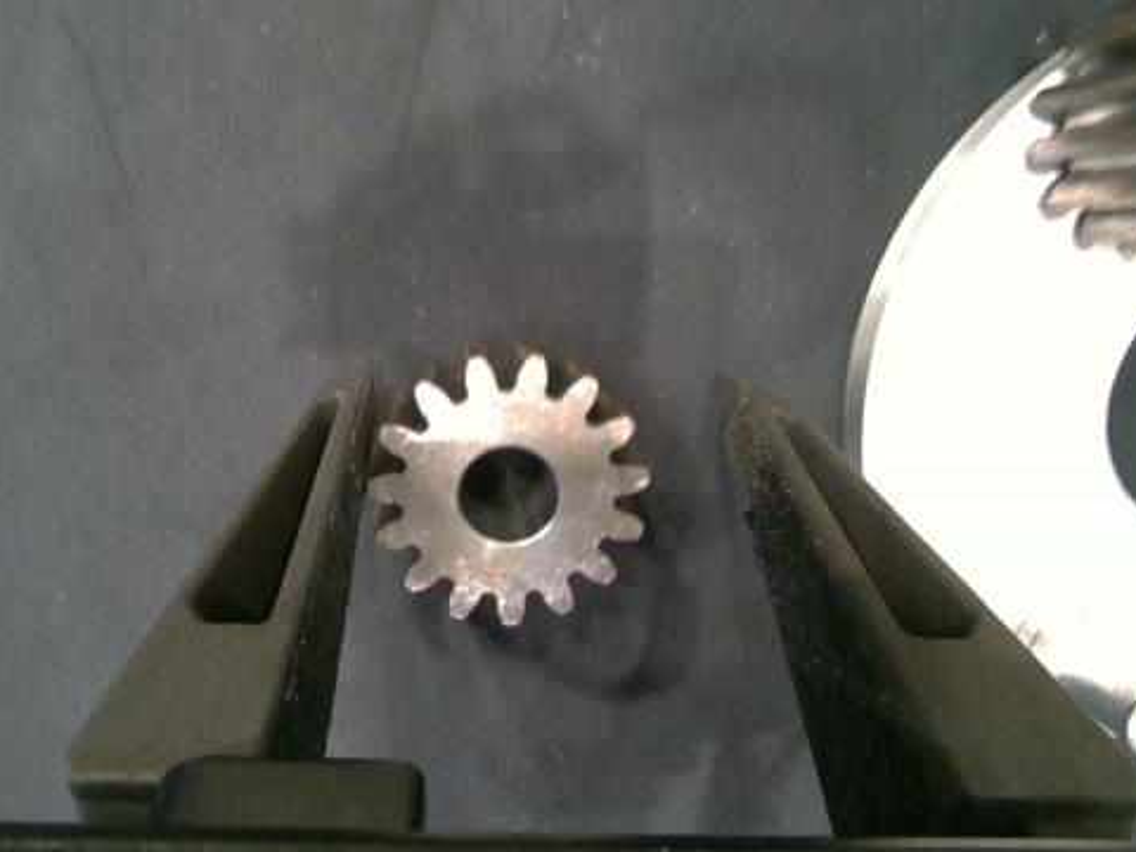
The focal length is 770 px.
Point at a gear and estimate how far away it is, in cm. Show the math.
Pixel: (512, 439)
Endpoints: (505, 392), (514, 624)
Size in pixels = sqrt((514 - 505)^2 + (624 - 392)^2) = 232 px
Physical size: about 3.9 cm
Depth = focal length * physical size / size in pixels = 770 * 3.9 / 232 = 12.9 cm
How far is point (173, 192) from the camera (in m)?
0.128
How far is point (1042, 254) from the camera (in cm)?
13.0
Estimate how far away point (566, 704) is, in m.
0.153
